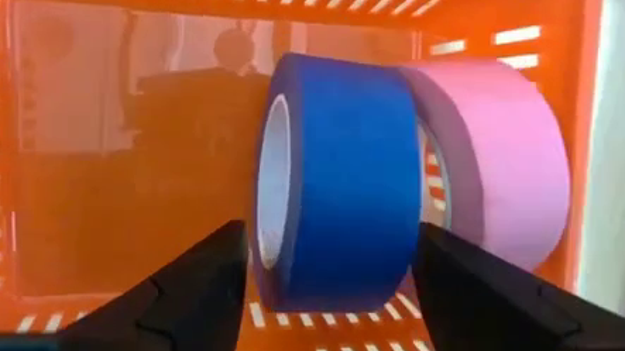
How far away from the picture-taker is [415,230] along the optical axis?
0.089m

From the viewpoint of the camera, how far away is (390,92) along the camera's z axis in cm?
9.4

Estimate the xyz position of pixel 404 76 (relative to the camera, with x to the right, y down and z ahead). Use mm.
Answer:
(20, -22, 103)

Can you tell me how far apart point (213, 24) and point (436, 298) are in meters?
0.095

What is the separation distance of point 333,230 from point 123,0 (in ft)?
0.289

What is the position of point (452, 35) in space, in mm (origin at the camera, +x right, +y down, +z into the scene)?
(43, -43, 141)

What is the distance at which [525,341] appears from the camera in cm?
6.6

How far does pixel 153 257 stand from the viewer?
0.442 feet

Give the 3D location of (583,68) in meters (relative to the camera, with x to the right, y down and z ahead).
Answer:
(0.062, -0.025, 0.106)

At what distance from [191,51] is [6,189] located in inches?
2.51

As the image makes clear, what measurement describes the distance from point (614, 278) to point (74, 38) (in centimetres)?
21.5

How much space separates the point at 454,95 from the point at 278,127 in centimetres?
4.4

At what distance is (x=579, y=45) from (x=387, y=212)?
0.063m

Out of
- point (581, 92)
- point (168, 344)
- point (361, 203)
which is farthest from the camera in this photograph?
point (581, 92)

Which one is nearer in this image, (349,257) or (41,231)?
(349,257)

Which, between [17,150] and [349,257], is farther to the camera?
[17,150]

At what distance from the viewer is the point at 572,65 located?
0.108 metres

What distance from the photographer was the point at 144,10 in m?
0.126

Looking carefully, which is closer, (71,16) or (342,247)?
(342,247)

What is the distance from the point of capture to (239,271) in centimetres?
9.1

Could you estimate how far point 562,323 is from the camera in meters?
0.063

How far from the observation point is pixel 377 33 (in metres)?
0.146

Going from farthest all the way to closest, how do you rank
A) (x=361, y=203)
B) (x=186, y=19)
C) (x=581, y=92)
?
(x=186, y=19) → (x=581, y=92) → (x=361, y=203)
